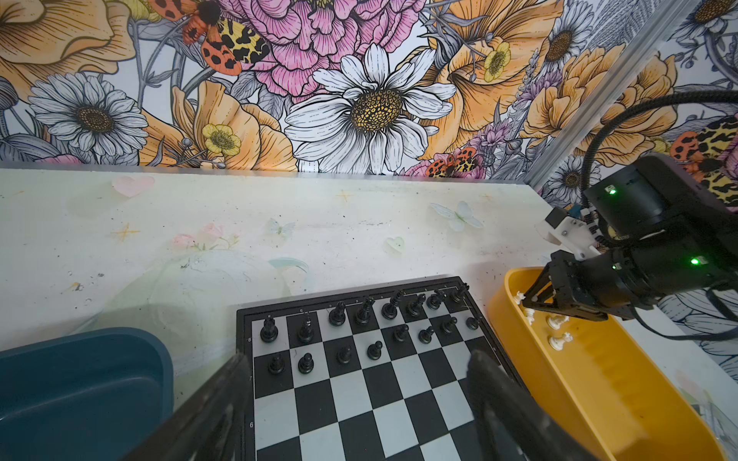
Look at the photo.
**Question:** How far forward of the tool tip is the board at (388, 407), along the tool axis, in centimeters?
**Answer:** The board at (388, 407) is 9.3 centimeters ahead.

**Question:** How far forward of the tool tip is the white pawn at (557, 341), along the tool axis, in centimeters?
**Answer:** The white pawn at (557, 341) is 20.3 centimeters ahead.

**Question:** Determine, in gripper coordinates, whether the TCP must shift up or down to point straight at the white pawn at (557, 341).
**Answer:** It's down in the gripper's frame.

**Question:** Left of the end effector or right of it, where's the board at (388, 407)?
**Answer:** For the board at (388, 407), it's right.

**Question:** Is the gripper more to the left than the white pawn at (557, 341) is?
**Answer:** Yes

